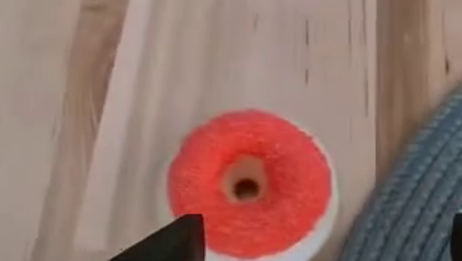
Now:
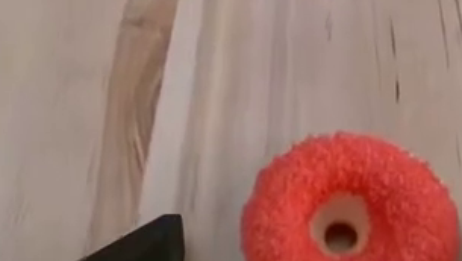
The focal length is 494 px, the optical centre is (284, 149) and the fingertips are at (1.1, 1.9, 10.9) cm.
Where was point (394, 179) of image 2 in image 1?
[284, 148]
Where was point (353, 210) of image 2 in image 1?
[255, 169]
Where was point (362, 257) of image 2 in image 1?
[255, 203]
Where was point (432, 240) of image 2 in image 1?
[307, 193]
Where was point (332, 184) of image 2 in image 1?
[238, 149]
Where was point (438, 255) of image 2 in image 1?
[310, 204]
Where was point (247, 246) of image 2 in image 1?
[171, 192]
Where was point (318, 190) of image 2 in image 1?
[227, 153]
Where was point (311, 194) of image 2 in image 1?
[221, 156]
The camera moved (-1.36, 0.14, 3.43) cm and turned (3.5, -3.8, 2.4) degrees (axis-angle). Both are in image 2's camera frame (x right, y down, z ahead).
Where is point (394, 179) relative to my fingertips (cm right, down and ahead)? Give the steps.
In image 1: (284, 148)
Lens distortion: small
Corrected for the turn = (284, 148) rotated by (-3.5, 3.8, -2.4) degrees = (317, 178)
Shift in x = 317 - 394 = -77 px
Pixels from centre = 317 - 284 = 33 px
Depth = (focal length * move right - pixels from centre * move ahead) / shift = (494 * (-1.36) - 33 * 3.43) / (-77) = (-671.84 - 113.19) / (-77) = -785.03 / (-77) = 10.2 cm
Right of the camera = (x - centre x) * depth / focal length = (394 - 284) * 10.2 / 494 = 2.3 cm
Down from the camera = (y - centre y) * depth / focal length = (179 - 149) * 10.2 / 494 = 0.6 cm
Offset = (right, down, depth) - fingertips = (2.3, 0.6, 10.2) - (1.1, 1.9, 10.9) = (1.2, -1.3, -0.7) cm
Is that point where the fingertips would close? maybe
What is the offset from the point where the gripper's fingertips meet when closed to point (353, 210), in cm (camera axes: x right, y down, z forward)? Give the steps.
In image 1: (255, 169)
Lens distortion: small
Corrected for the turn = (255, 169) rotated by (-3.5, 3.8, -2.4) degrees = (289, 200)
Shift in x = 289 - 353 = -64 px
Pixels from centre = 289 - 284 = 5 px
Depth = (focal length * move right - pixels from centre * move ahead) / shift = (494 * (-1.36) - 5 * 3.43) / (-64) = (-671.84 - 17.15) / (-64) = -688.99 / (-64) = 10.8 cm
Right of the camera = (x - centre x) * depth / focal length = (353 - 284) * 10.8 / 494 = 1.5 cm
Down from the camera = (y - centre y) * depth / focal length = (210 - 149) * 10.8 / 494 = 1.3 cm
Offset = (right, down, depth) - fingertips = (1.5, 1.3, 10.8) - (1.1, 1.9, 10.9) = (0.4, -0.6, -0.1) cm
Is that point where the fingertips would close? yes
